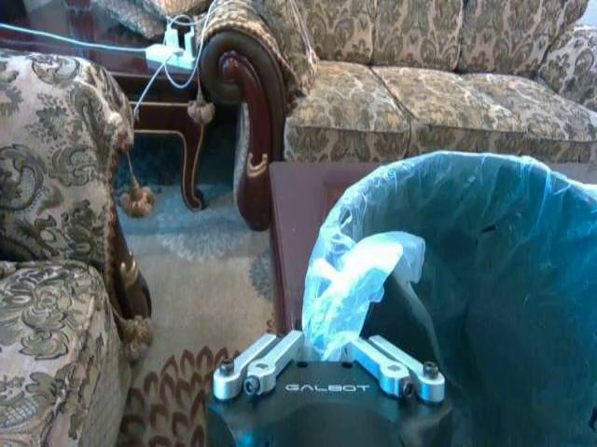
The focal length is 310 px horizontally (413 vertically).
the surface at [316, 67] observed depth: 138.5cm
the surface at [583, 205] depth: 20.1cm
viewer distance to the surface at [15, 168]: 57.6cm
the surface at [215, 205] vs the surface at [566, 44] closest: the surface at [215, 205]
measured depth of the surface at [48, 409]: 44.9cm
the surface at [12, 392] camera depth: 44.3cm
